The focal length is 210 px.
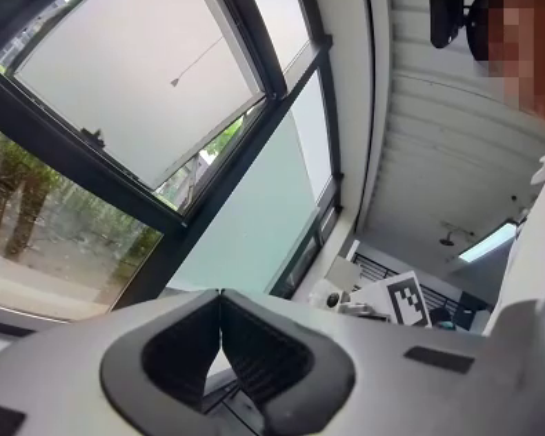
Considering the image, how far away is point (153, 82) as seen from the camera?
62.0cm

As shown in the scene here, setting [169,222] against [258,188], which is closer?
[169,222]

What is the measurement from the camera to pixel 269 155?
1267mm

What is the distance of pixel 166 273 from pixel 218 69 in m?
0.933

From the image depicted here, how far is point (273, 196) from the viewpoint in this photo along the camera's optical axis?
1537mm

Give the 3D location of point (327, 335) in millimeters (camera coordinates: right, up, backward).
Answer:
(20, -41, -70)

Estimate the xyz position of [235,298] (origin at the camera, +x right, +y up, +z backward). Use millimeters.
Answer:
(-17, -39, -97)

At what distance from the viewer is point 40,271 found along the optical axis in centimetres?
49.7

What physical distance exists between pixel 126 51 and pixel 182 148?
1.667 feet

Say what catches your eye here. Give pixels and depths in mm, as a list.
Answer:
- small bob (177, 83): 687 mm

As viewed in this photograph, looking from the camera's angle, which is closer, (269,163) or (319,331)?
(319,331)

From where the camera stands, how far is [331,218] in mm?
3270

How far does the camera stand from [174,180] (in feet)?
3.095

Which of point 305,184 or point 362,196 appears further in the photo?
point 362,196

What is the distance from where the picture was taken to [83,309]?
0.660 meters

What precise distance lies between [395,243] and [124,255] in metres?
4.545

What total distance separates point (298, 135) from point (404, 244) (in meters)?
3.593

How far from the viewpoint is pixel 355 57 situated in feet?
3.973
